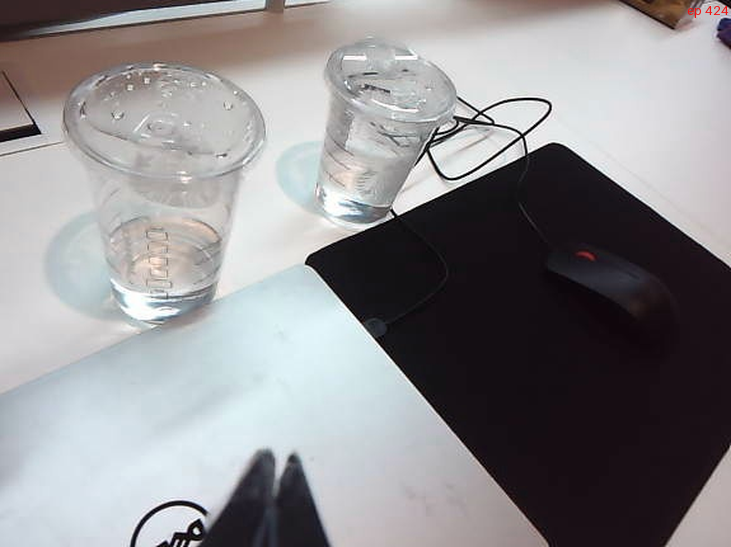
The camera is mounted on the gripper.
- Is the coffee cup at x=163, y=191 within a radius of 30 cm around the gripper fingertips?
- Yes.
